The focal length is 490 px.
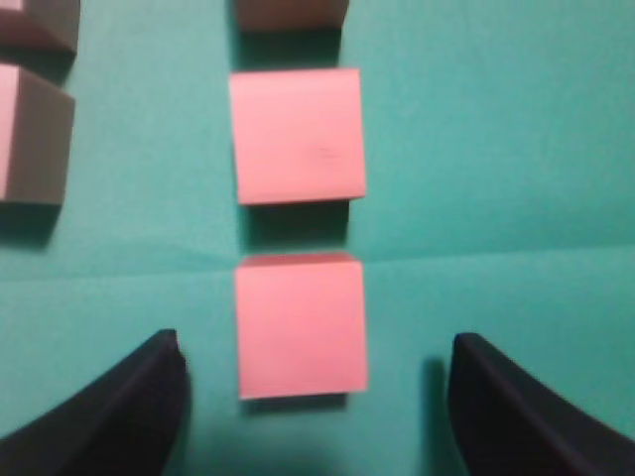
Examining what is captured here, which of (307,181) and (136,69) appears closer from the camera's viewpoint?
(307,181)

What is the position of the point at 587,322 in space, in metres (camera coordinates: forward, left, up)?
(0.150, -0.082, -0.031)

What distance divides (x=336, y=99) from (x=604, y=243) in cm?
9.7

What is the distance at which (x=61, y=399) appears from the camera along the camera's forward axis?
5.45 inches

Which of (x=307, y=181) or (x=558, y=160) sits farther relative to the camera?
(x=558, y=160)

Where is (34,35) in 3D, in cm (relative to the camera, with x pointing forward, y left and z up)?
(12.5, 7.3, 4.7)

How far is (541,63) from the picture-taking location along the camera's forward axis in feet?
0.484

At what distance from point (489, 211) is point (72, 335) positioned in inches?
4.96

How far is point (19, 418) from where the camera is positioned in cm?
13.8

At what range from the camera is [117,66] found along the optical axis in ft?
0.455

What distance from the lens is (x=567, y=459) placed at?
0.069 meters

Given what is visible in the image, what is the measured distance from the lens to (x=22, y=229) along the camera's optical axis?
0.450 ft

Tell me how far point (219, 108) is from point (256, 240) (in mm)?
39

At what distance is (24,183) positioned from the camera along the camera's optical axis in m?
0.116

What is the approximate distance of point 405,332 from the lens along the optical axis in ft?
0.477

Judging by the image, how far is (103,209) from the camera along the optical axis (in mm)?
139

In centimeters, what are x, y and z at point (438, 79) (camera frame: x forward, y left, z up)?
(14.5, -3.5, 4.2)

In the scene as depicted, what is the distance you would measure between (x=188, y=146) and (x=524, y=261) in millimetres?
105

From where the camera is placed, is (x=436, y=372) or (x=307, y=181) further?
(x=436, y=372)

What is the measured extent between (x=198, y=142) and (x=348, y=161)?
0.164 ft

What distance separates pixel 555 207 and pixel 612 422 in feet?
0.226
